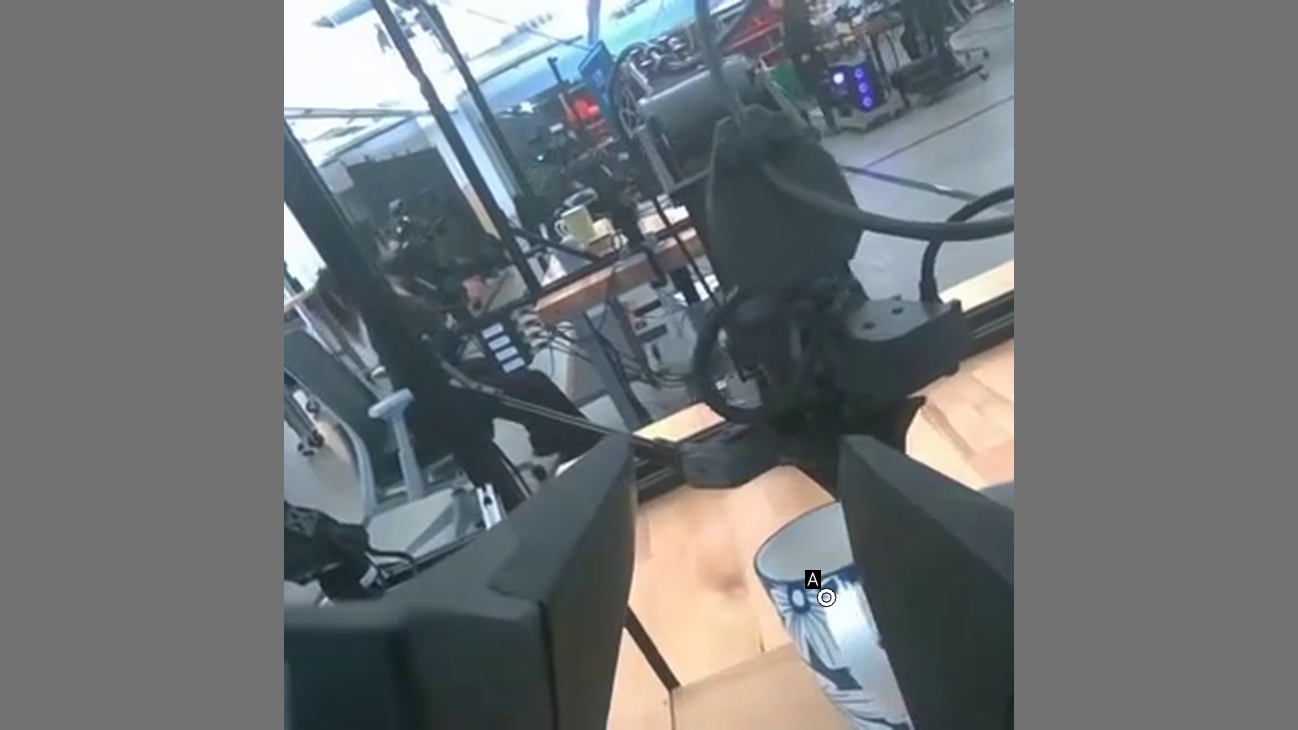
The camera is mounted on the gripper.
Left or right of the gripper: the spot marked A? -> right
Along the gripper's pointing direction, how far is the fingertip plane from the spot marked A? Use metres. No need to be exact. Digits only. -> 0.16
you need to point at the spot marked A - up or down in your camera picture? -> down
